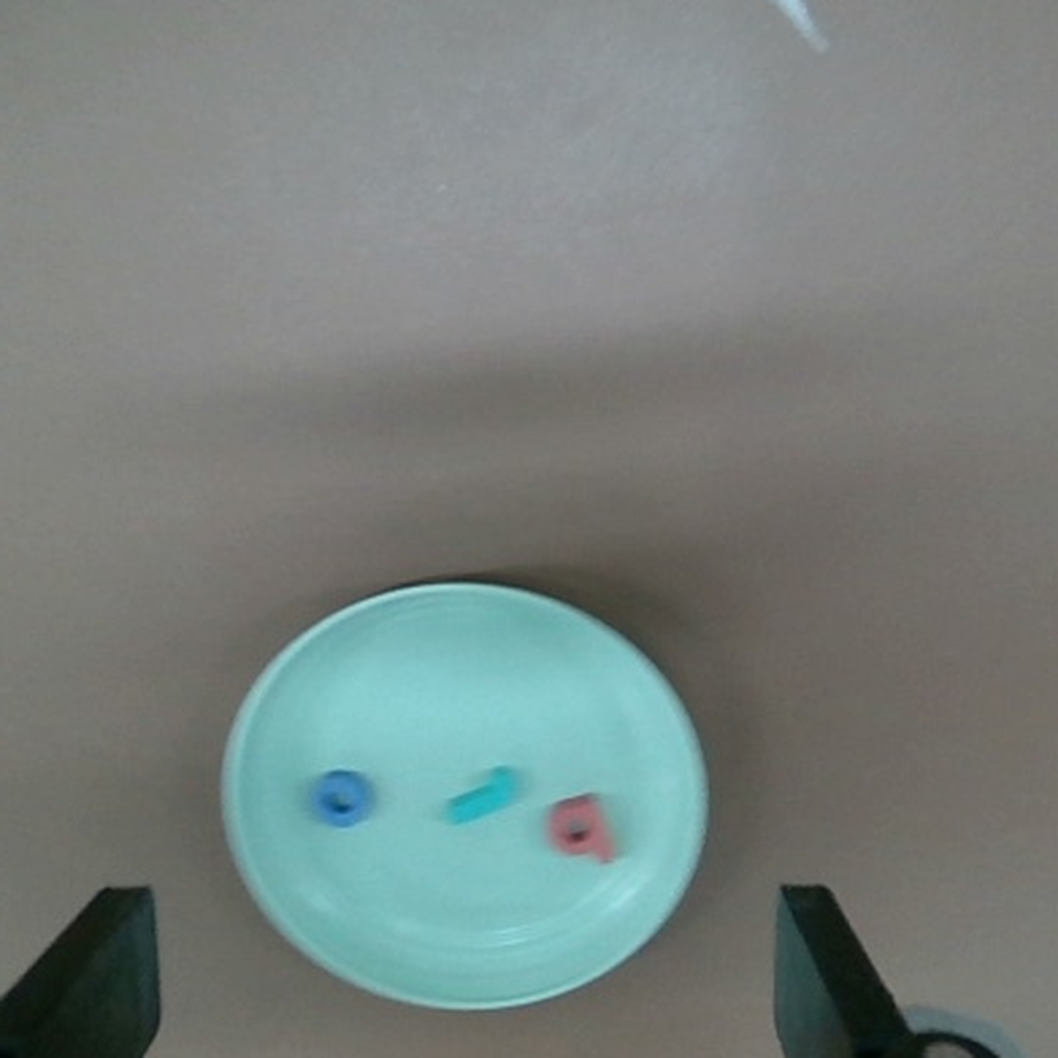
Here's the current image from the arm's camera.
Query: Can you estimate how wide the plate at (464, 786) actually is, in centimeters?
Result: 19.9cm
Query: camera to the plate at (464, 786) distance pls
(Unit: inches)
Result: 17.9in
